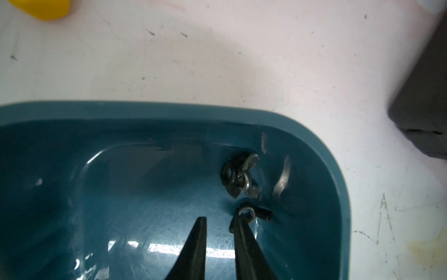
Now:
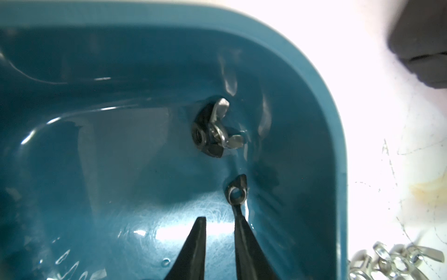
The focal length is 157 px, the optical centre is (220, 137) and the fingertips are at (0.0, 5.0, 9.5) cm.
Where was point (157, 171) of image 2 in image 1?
[184, 198]
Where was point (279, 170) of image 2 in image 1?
[291, 216]
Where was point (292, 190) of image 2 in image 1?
[302, 236]
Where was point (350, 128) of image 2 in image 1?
[352, 181]
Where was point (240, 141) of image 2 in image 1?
[257, 193]
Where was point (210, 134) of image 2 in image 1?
[237, 176]
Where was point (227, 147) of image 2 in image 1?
[246, 194]
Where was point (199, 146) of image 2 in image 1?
[224, 182]
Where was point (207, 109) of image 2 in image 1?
[241, 156]
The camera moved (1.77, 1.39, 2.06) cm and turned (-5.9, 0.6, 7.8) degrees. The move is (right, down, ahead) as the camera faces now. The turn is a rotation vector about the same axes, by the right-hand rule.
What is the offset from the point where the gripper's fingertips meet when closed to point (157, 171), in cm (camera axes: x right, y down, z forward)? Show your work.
Same point in image 1: (184, 198)
Lens distortion: small
Without the rotation = (184, 198) rotated by (5.9, -0.6, -7.8) degrees = (191, 184)
Parallax in x = 191 - 157 = 34 px
Pixels from centre = 191 - 220 = -29 px
Depth = (focal length × move right - pixels from centre × move ahead) / parallax = (157 × 1.77 - (-29) × 2.06) / 34 = (277.89 - (-59.74)) / 34 = 337.63 / 34 = 9.9 cm
Right of the camera ≈ -4.0 cm
Down from the camera ≈ 2.0 cm
Offset = (right, down, depth) - fingertips = (-4.0, 2.0, 9.9) - (0.0, 5.0, 9.5) = (-4.0, -3.0, 0.4) cm
Would the fingertips close on that exact spot? no
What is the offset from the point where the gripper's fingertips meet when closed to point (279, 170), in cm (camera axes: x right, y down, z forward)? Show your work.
Same point in image 1: (291, 216)
Lens distortion: small, but non-square pixels can throw off triangulation
Estimated depth ≈ 8.7 cm
Right of the camera = (x - centre x) × depth / focal length = (279 - 220) × 8.7 / 157 = 3.3 cm
Down from the camera = (y - centre y) × depth / focal length = (170 - 137) × 8.7 / 157 = 1.8 cm
Offset = (right, down, depth) - fingertips = (3.3, 1.8, 8.7) - (0.0, 5.0, 9.5) = (3.3, -3.2, -0.8) cm
Would the fingertips close on that exact spot? no
